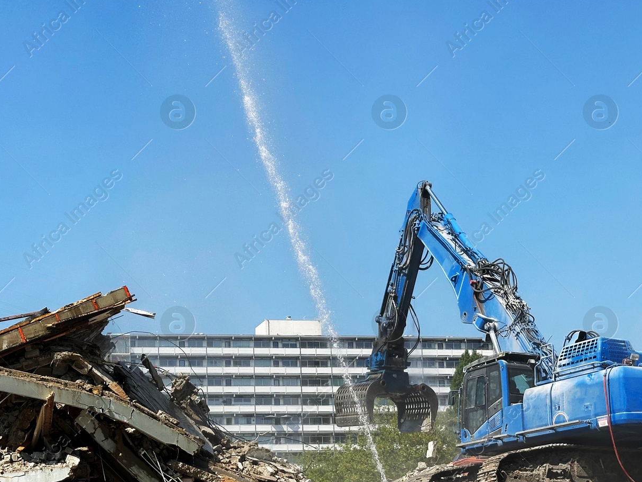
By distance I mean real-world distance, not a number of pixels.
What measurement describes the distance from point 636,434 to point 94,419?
10.2 meters

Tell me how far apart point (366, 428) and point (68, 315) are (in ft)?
48.7

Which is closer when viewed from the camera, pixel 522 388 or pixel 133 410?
pixel 133 410

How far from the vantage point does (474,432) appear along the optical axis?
19.7m

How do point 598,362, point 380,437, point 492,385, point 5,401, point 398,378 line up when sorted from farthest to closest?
point 380,437 > point 398,378 > point 492,385 > point 598,362 > point 5,401

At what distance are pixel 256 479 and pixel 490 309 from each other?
779 centimetres

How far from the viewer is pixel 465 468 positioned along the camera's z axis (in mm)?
18884

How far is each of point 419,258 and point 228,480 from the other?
1177 centimetres

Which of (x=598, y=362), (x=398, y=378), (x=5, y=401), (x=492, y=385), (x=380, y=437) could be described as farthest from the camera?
(x=380, y=437)

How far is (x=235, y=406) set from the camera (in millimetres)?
70907

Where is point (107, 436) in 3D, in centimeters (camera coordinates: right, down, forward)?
(-304, 278, 1190)

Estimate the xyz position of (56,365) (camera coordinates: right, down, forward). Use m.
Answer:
(-4.00, 1.89, 12.58)

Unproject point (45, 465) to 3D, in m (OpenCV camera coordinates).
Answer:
(-3.71, 3.01, 11.20)

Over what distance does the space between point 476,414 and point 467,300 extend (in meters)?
2.64

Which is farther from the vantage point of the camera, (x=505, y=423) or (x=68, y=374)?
(x=505, y=423)

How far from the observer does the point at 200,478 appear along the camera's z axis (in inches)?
498

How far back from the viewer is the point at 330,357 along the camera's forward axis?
7411 cm

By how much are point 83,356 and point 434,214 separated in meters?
11.8

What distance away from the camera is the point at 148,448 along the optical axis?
1235 cm

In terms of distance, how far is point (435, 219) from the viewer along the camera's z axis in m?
22.5

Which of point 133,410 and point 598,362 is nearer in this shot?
point 133,410

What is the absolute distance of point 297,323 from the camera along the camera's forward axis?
7671 centimetres

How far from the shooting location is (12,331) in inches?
479
